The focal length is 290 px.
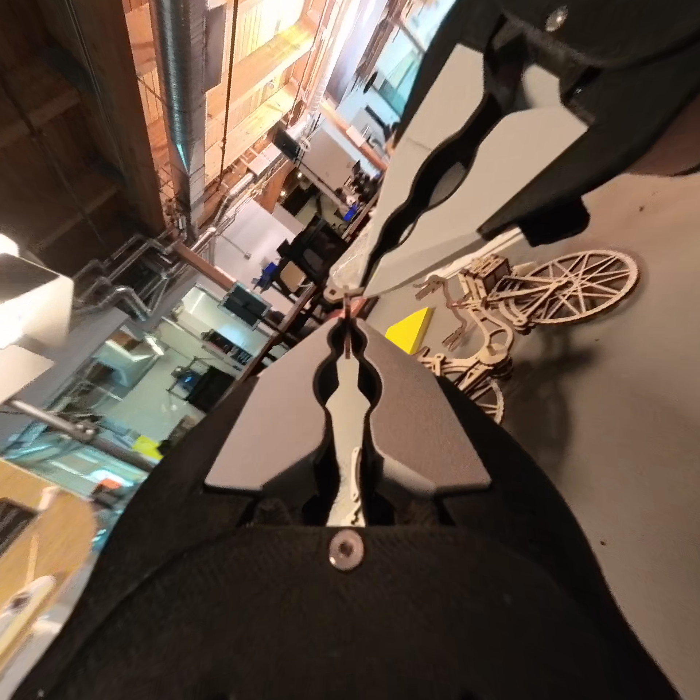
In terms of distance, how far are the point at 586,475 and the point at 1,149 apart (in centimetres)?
436.4

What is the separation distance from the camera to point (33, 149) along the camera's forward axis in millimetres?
2780

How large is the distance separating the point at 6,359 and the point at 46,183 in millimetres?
4057

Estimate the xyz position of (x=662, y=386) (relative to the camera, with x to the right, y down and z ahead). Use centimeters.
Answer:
(13.4, 1.6, 12.6)

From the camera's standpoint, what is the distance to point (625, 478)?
11.8 cm

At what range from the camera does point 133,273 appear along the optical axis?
490.0 cm

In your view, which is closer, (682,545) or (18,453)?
(682,545)

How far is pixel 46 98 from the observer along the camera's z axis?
2.353 meters

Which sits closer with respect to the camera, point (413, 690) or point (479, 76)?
point (413, 690)

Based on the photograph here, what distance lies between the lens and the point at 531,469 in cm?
6.8

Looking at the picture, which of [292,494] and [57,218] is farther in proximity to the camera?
[57,218]

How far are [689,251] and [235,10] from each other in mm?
4729

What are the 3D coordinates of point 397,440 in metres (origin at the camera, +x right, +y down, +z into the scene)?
(0.012, 0.023, 0.074)

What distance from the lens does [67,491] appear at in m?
0.308

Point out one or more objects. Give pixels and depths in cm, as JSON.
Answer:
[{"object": "lever", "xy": [335, 292], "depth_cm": 16.3}, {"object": "grey table", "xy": [625, 416], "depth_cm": 13.0}, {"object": "wooden bicycle model", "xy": [530, 303], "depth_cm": 19.8}, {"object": "yellow block", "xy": [411, 333], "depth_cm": 34.5}]

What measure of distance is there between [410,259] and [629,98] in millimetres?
78

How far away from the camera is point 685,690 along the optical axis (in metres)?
0.080

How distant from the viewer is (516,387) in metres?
0.186
